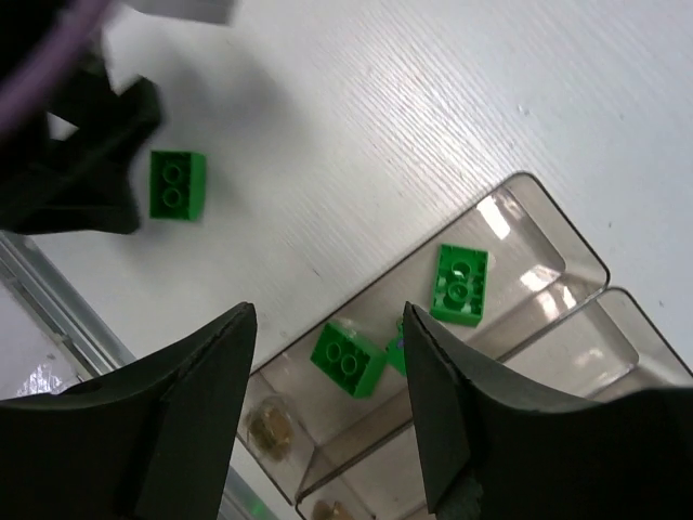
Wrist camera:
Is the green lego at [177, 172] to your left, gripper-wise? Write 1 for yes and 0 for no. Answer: 1
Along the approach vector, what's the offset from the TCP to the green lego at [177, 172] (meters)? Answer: Approximately 0.158 meters
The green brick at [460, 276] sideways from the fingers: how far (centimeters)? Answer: Right by 7.9 centimeters
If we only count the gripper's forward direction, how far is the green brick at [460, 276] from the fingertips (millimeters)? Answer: Approximately 86 millimeters
